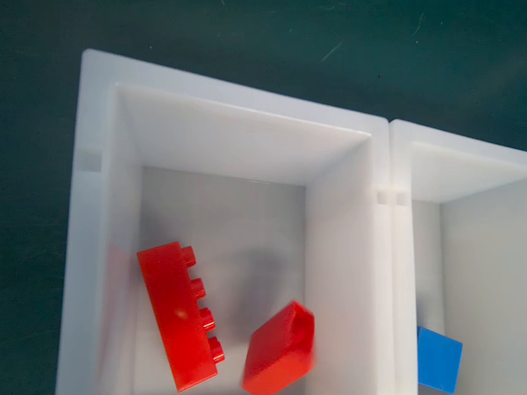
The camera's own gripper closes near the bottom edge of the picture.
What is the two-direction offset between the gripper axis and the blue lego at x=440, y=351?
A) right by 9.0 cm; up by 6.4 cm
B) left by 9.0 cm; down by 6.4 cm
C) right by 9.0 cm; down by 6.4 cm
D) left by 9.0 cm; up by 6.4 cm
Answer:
C) right by 9.0 cm; down by 6.4 cm
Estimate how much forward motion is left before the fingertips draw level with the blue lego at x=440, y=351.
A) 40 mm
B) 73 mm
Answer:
B) 73 mm
